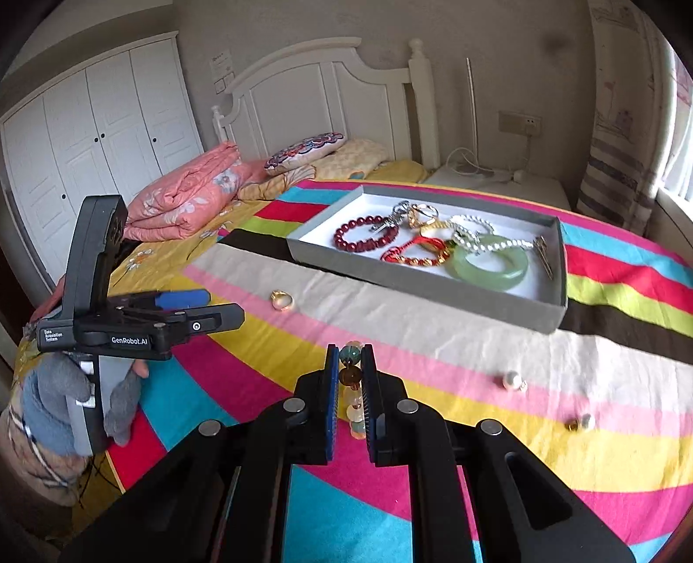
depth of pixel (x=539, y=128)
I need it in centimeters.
69.8 centimeters
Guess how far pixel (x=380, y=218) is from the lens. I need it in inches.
13.4 inches
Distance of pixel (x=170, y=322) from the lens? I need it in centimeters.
13.7 centimeters
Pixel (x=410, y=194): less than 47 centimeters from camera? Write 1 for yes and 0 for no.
1
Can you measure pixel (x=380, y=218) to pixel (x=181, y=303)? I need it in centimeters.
25.5 centimeters
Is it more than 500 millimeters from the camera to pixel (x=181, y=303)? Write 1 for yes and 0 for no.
0
